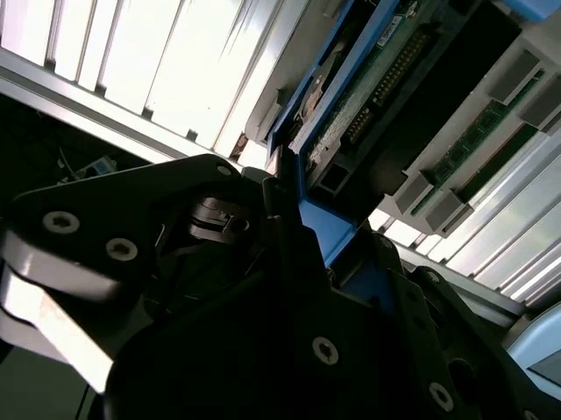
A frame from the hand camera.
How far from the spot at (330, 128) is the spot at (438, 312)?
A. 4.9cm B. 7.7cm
B.
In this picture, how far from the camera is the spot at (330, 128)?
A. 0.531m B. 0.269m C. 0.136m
C.
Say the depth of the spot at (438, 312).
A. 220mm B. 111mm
B.
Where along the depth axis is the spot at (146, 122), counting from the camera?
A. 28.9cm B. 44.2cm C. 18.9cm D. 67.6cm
A.
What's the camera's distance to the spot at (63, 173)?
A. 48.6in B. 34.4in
A.
